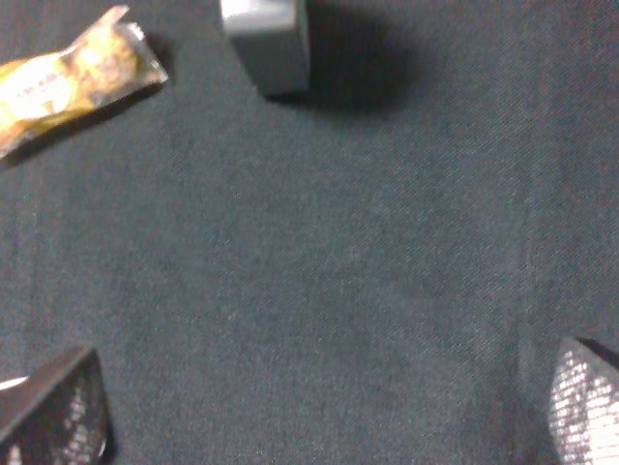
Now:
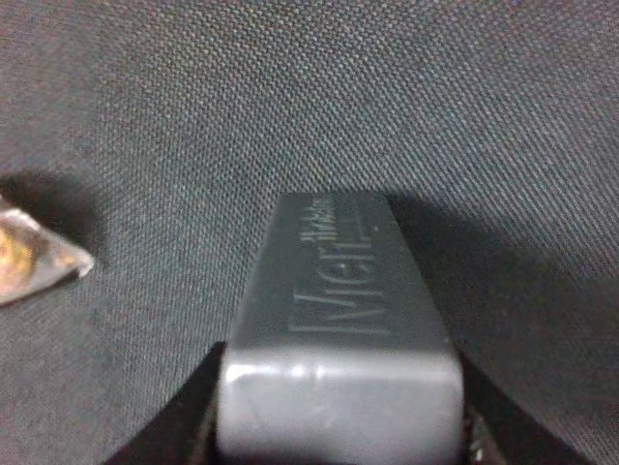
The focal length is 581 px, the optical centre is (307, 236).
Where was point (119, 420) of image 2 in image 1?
[181, 180]
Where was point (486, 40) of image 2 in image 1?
out of view
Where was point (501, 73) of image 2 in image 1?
out of view
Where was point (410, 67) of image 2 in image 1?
out of view
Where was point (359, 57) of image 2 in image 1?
out of view
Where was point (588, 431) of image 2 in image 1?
[464, 150]
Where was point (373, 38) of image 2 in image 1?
out of view
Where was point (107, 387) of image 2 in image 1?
[174, 159]
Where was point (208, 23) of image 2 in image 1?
out of view
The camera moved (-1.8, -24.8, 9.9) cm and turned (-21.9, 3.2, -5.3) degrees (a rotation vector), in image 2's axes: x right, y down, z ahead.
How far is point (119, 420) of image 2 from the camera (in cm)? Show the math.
Same point in image 1: (181, 180)
Lens distortion: small
With the camera's turn undone = (181, 180) rotated by (21.9, -3.2, 5.3) degrees = (146, -83)
Disparity in y = -83 − 420 = -503 px
Pixels from centre = -83 − 236 = -319 px
Depth = (focal length × move down − pixels from centre × move ahead) / disparity = (581 × (-24.8) − (-319) × 9.9) / (-503) = (-14408.8 − (-3158.1)) / (-503) = -11250.7 / (-503) = 22.4 cm
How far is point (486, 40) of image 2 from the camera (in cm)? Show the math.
Same point in image 1: out of view, so can't triangulate
Estimated depth ≈ 17.8 cm
